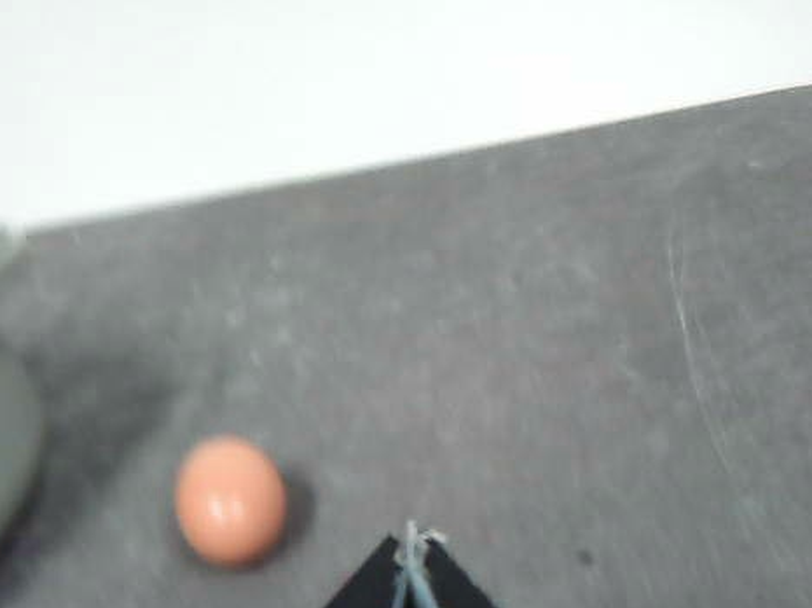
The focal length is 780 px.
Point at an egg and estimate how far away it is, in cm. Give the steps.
Position in the image: (231, 495)
Edge pixels: (175, 500), (285, 500)
Apparent span = 285 - 175 = 110 px
True span ~ 4.3 cm
Depth = focal length * true span / apparent span = 780 * 4.3 / 110 = 30.5 cm
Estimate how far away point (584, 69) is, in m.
0.688
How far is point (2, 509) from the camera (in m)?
0.330
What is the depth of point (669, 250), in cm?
48.0
